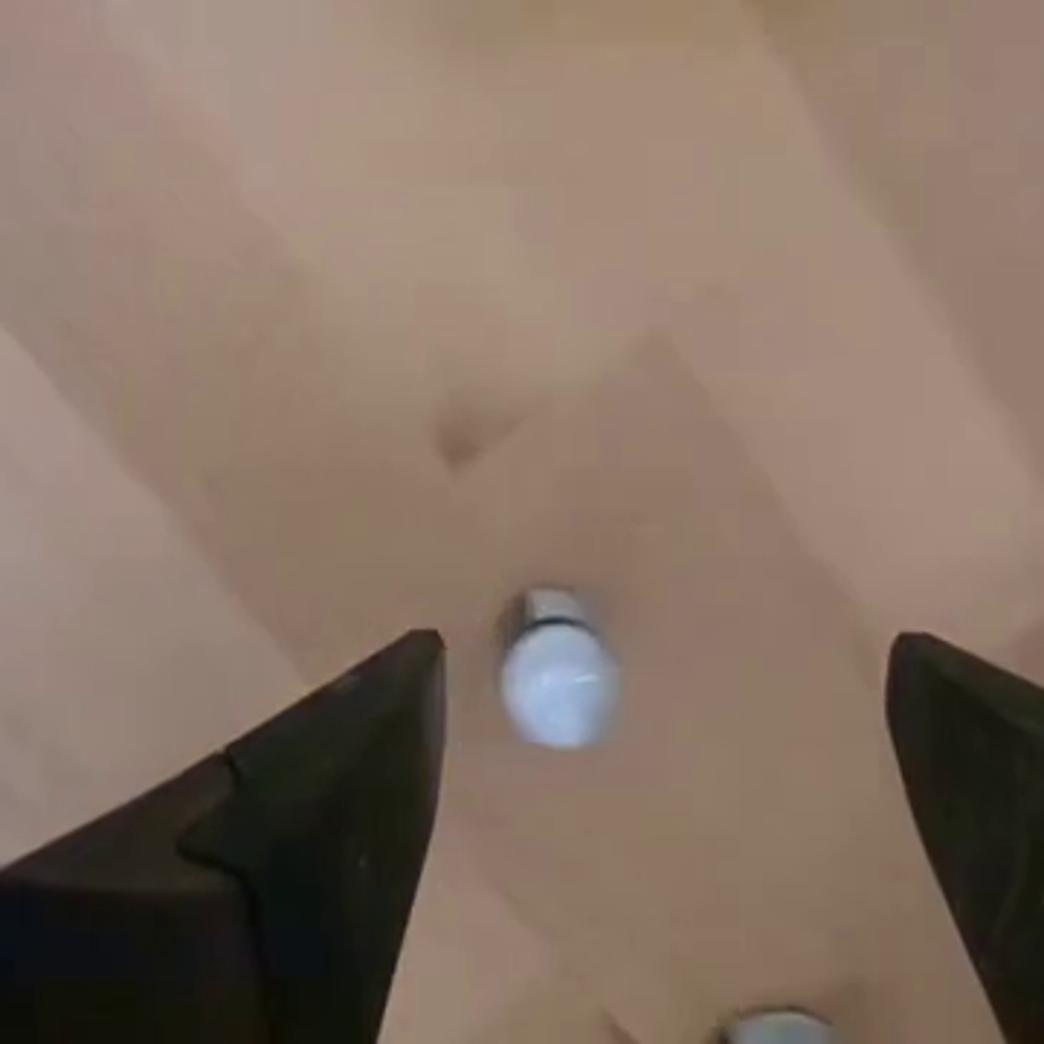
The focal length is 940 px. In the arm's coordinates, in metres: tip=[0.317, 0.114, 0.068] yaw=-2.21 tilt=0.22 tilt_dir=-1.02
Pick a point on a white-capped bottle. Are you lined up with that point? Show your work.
White-capped bottle: pixel (561, 674)
Spot straight below the gripper: (626, 563)
Error right in the picture ≈ -0.014 m
Error up in the picture ≈ -0.010 m
Picture right, in the arm's axes = (cos(yaw), sin(yaw)) = (cos(-2.21), sin(-2.21)) = (-0.597, -0.803)
Picture up, in the arm's axes = (-sin(yaw), cos(yaw)) = (0.803, -0.597)
Move = error right × picture right + error up × picture up = -0.014 × (-0.597, -0.803) + (-0.010) × (0.803, -0.597) = (0.000, 0.017) m
Target = tip + move = (0.317, 0.114) + (0.000, 0.017) = (0.317, 0.131) m
Length of the move = √(0.000² + 0.017²) = 0.017 m
Lined up (within 0.02 m)? 0.017 < 0.02, so yes
